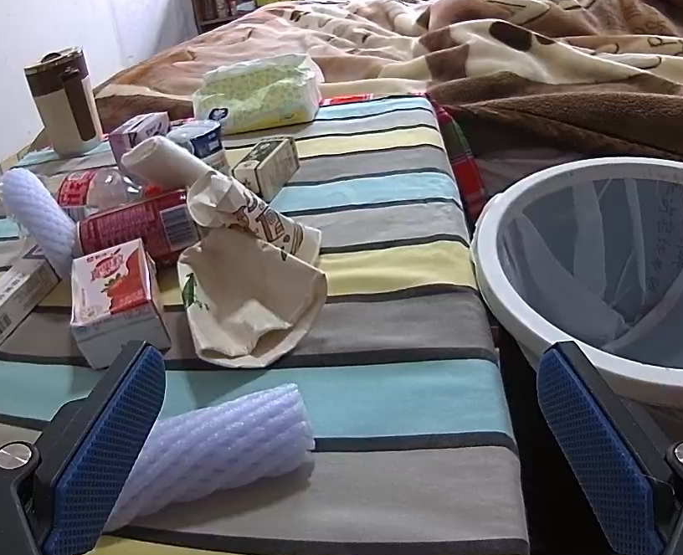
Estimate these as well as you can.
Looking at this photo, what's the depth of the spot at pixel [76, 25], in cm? Estimated at 161.9 cm.
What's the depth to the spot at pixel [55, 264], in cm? Somewhere near 32.4 cm.
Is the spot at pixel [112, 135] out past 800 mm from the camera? No
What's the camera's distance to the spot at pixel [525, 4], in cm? Depth: 89.7 cm.
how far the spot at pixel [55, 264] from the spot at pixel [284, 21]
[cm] Just about 137.9 cm.
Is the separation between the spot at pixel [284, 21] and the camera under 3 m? Yes
